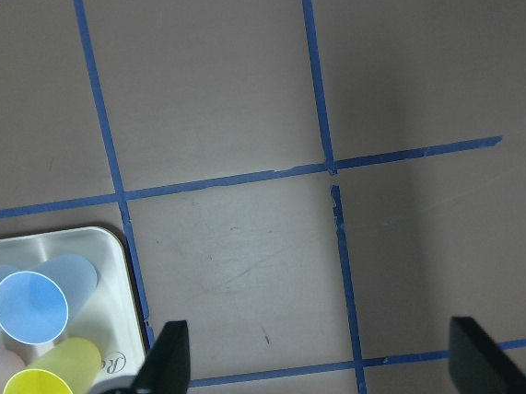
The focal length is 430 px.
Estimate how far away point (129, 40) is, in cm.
45.9
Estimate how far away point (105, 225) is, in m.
0.49
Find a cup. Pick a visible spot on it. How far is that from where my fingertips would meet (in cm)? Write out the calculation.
Where the fingertips would meet: pixel (316, 327), depth: about 16.0 cm
Cup: pixel (36, 302), depth: about 47.1 cm
Ahead = object depth - fingertip depth = 47.1 - 16.0 = 31.1 cm
Right of the fingertips: about -28.5 cm
Down from the fingertips: about 8.4 cm
Distance = sqrt(ahead^2 + right^2 + down^2) = sqrt(31.1^2 + (-28.5)^2 + 8.4^2) = 43.0 cm
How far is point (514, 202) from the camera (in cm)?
47.1
